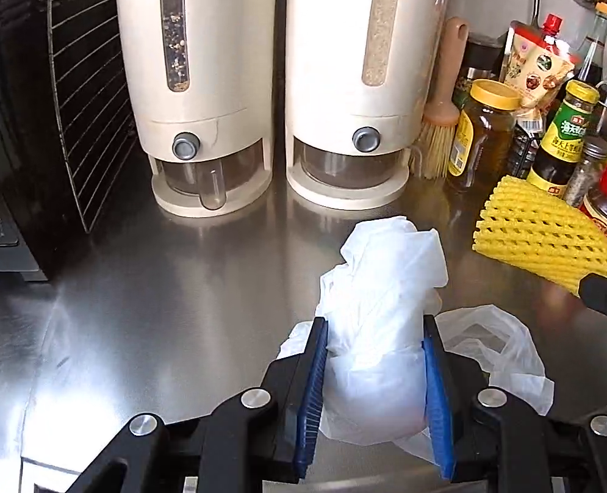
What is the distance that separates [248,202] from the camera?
0.421 m

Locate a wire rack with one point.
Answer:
(76, 42)

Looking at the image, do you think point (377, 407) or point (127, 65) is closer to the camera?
point (377, 407)

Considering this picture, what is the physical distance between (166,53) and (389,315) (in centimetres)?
28.9

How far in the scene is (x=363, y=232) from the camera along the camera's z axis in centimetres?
12.9

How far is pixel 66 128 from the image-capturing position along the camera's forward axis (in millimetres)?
301

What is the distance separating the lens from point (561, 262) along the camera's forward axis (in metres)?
0.160

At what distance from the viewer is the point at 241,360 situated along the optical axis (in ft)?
0.935

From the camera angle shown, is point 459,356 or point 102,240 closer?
point 459,356

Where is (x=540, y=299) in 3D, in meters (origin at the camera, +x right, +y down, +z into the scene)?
(0.231, 0.055, 0.316)

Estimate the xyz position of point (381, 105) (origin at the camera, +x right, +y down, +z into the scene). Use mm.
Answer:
(69, -130, 325)

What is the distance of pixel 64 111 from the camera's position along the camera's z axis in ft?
0.952

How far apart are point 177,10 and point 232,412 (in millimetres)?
296

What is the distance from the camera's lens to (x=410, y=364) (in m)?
0.097

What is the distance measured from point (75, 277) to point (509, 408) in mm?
396

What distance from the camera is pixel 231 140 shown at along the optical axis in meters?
0.355

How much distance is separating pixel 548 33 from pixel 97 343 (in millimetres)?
558

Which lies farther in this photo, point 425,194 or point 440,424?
point 425,194
